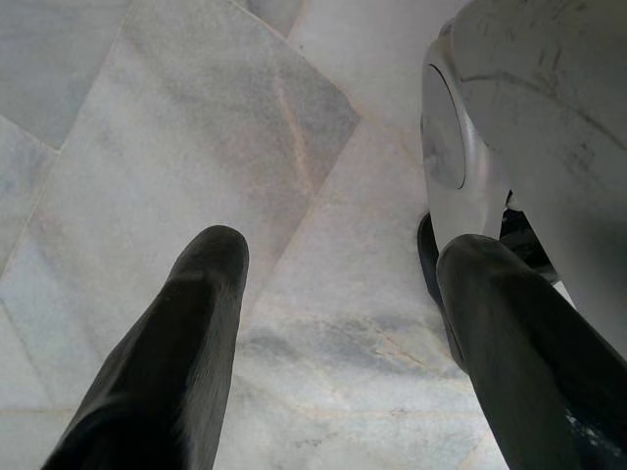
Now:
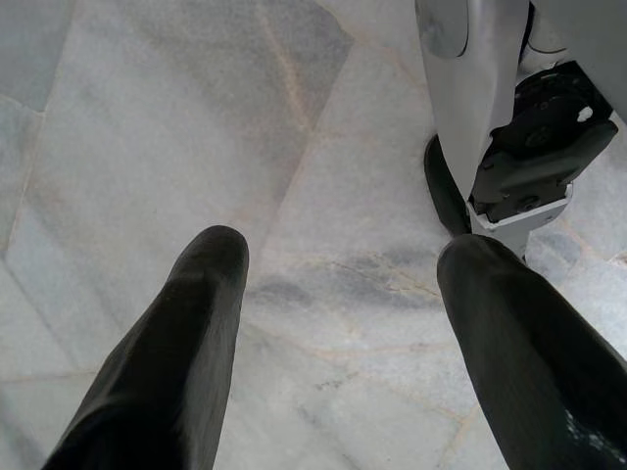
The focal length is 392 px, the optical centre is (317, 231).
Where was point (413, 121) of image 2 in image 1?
[410, 197]
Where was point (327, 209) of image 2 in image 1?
[322, 270]
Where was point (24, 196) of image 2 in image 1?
[27, 227]
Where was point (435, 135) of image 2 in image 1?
[428, 214]
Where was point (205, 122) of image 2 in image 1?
[213, 177]
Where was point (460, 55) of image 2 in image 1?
[459, 188]
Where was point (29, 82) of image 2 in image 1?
[50, 121]
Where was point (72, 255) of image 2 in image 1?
[66, 288]
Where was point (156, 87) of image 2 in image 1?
[171, 139]
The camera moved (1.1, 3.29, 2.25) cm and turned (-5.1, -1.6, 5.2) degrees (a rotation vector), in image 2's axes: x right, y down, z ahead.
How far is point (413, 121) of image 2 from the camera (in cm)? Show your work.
Match in image 1: (410, 197)
Lens distortion: small
With the camera's turn undone = (410, 197) rotated by (5.1, 1.6, -5.2) degrees = (418, 152)
Parallax in y = 152 - 121 = 31 px
Pixels from centre = 152 - 231 = -79 px
Depth = (focal length × move down - pixels from centre × move ahead) / parallax = (392 × 3.29 - (-79) × 2.25) / 31 = (1289.68 - (-177.75)) / 31 = 1467.43 / 31 = 47.3 cm
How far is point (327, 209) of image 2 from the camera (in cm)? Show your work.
Match in image 1: (322, 270)
Lens distortion: small
With the camera's turn undone = (322, 270) rotated by (5.1, 1.6, -5.2) degrees = (335, 234)
Parallax in y = 234 - 209 = 25 px
Pixels from centre = 234 - 231 = 3 px
Depth = (focal length × move down - pixels from centre × move ahead) / parallax = (392 × 3.29 - 3 × 2.25) / 25 = (1289.68 - 6.75) / 25 = 1282.93 / 25 = 51.3 cm
